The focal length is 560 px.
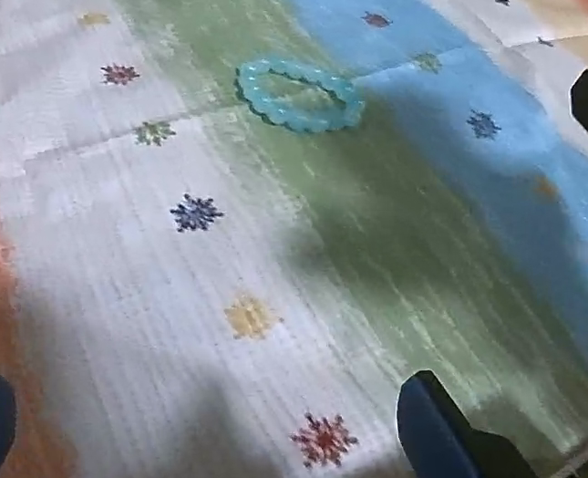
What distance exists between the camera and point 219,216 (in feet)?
0.843

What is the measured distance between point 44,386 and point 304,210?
142 millimetres

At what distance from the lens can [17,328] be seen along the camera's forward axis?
204 millimetres

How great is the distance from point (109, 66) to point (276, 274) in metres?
0.171

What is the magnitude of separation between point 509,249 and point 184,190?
16.7cm

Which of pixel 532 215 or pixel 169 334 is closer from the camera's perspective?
pixel 169 334

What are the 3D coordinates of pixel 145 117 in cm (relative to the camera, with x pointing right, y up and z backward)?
(-7.9, 6.6, -29.0)

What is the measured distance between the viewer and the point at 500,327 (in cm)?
24.6

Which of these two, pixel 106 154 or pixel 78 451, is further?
pixel 106 154

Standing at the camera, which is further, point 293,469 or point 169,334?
point 169,334

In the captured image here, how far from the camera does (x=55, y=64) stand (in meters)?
0.306

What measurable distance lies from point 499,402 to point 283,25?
272 mm

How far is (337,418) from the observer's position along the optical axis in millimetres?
207

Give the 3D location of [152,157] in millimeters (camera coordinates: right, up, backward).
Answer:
(-70, 41, -273)

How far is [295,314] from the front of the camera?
0.233 meters

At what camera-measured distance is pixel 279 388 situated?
21.1cm

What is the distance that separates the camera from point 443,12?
40.8cm

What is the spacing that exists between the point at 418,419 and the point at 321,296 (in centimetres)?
12.9

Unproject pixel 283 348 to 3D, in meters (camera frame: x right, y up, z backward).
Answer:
(-0.004, -0.044, -0.222)

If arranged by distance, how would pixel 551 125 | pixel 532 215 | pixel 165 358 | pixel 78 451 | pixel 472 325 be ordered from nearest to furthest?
pixel 78 451, pixel 165 358, pixel 472 325, pixel 532 215, pixel 551 125

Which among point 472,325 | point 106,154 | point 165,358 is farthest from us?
point 106,154

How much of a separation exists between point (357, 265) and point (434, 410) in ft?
0.486

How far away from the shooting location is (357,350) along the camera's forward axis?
0.228 metres
